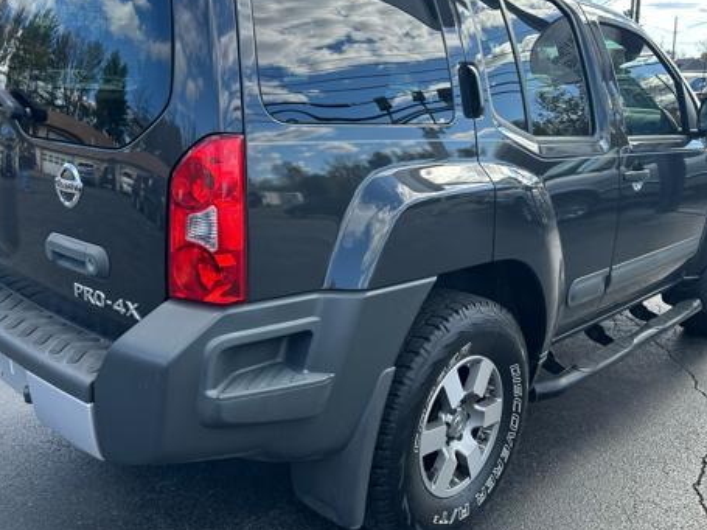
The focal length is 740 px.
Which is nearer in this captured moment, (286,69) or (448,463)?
(286,69)

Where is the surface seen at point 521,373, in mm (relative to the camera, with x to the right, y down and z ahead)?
(623, 402, 2792)

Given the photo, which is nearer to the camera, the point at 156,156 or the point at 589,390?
the point at 156,156

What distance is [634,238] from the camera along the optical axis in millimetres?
3516

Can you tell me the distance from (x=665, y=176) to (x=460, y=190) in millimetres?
1784

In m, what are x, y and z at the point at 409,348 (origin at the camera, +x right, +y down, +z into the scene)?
(0.18, 0.26, 2.35)

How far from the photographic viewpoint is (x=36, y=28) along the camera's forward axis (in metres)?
2.51

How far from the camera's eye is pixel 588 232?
3.14 meters

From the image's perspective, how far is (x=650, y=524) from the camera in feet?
9.29

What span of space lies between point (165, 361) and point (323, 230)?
1.82 feet

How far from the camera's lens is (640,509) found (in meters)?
2.93

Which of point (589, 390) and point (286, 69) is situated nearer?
point (286, 69)

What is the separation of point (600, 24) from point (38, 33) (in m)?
2.48

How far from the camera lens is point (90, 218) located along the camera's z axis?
7.15 feet

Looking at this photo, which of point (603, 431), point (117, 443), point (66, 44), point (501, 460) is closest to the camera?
point (117, 443)

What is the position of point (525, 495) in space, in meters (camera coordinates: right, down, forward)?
(0.68, 0.91, 3.01)

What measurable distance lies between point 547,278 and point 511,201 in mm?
397

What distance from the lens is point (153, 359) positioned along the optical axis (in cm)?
185

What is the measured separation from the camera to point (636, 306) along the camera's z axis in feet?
14.0

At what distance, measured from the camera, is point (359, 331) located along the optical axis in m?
2.10

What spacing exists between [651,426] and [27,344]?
2825 mm

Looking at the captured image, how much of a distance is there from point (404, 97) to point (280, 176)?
1.94 ft

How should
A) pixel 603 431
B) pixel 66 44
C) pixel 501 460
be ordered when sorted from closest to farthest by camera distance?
pixel 66 44
pixel 501 460
pixel 603 431
